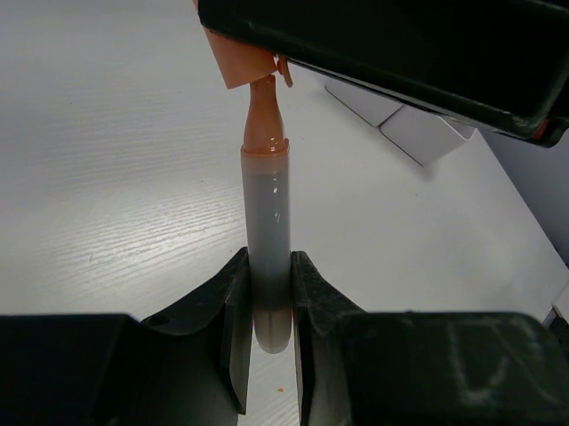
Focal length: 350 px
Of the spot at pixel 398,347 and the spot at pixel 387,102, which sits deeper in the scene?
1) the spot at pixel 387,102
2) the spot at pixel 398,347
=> 1
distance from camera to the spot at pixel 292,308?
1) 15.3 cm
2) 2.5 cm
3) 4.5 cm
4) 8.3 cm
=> 4
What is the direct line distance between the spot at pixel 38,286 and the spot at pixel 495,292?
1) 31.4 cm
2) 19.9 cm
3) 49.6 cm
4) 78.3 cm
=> 3
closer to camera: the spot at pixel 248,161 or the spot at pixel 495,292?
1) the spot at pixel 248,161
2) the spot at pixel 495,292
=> 1
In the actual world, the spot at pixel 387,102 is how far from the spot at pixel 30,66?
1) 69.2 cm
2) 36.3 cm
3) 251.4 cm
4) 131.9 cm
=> 2
